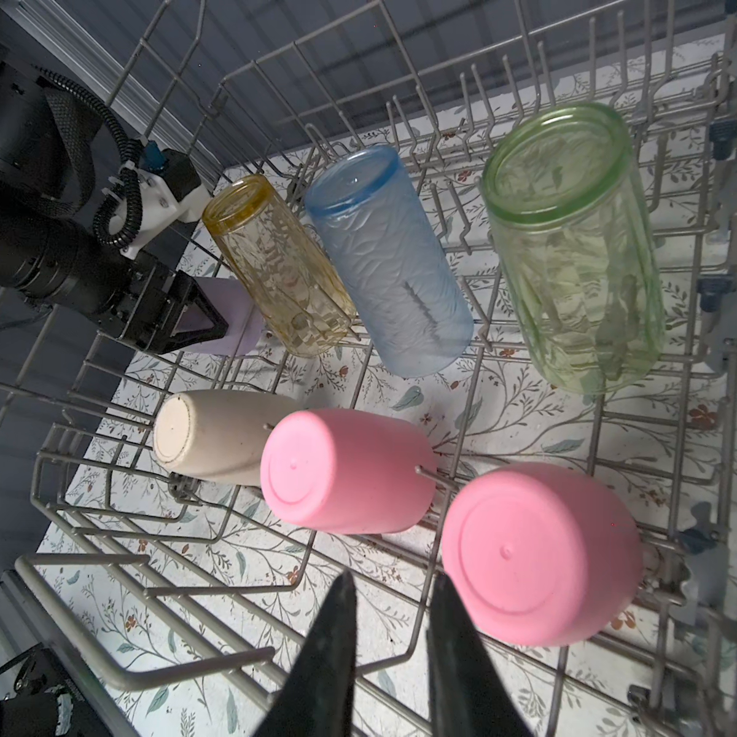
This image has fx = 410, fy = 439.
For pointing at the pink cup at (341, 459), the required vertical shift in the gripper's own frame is down.
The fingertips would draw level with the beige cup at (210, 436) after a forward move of 6.9 inches.
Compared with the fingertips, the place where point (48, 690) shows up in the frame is lower.
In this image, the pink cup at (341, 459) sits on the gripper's left.
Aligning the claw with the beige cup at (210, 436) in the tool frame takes 5.2 inches to the left and 3.4 inches down.
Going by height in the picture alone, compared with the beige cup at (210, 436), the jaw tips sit lower.
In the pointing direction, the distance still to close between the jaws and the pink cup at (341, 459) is 4.4 inches.
